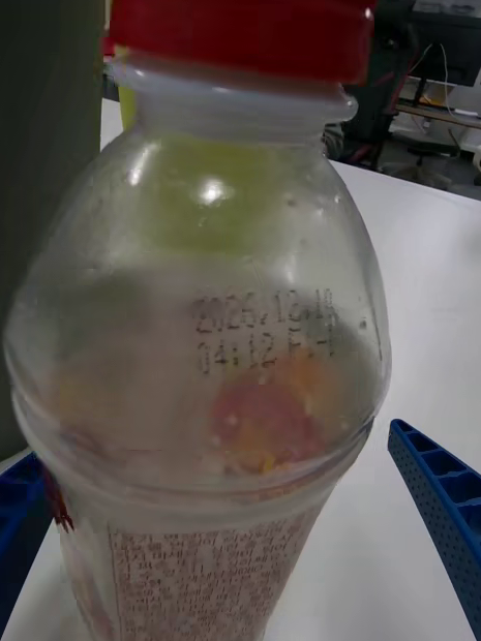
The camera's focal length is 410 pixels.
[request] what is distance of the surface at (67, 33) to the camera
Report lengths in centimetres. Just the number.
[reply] 13.1
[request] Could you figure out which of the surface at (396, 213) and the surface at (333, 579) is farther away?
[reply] surface at (396, 213)
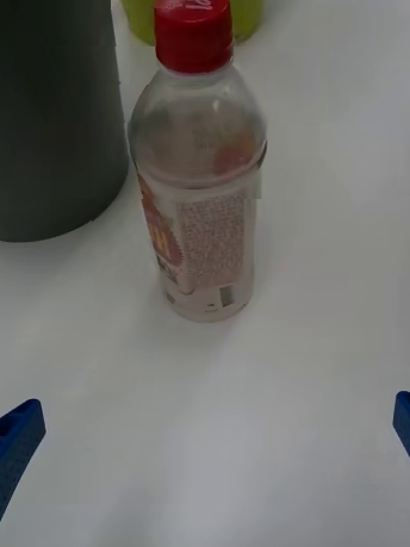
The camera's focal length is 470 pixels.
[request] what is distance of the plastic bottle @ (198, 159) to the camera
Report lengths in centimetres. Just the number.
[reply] 20.9
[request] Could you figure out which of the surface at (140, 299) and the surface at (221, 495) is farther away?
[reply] surface at (140, 299)
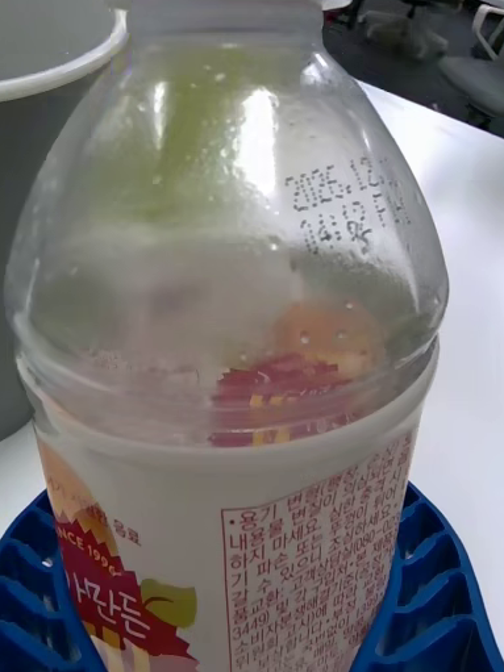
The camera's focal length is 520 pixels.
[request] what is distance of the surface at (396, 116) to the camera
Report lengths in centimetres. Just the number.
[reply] 79.8
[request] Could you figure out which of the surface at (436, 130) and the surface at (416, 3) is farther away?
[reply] surface at (416, 3)
